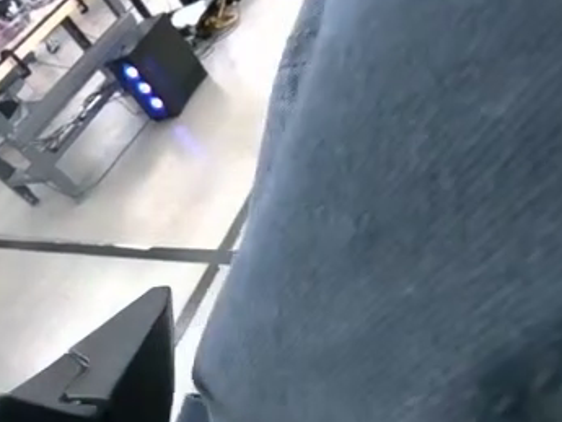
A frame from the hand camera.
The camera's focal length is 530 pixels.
The spot at (204, 258) sits 2.2 meters from the camera.
The spot at (65, 175) sits 3.5 meters from the camera.
The spot at (23, 167) sits 3.4 meters from the camera.
The spot at (79, 225) sits 3.0 meters from the camera.
The spot at (126, 175) sits 3.2 meters from the camera.
The spot at (183, 375) sits 1.8 meters from the camera.
Going straight from the spot at (101, 341) to the spot at (65, 175) covers 3.6 meters.
The actual distance between the spot at (23, 167) and the spot at (204, 258) is close to 1.8 meters.
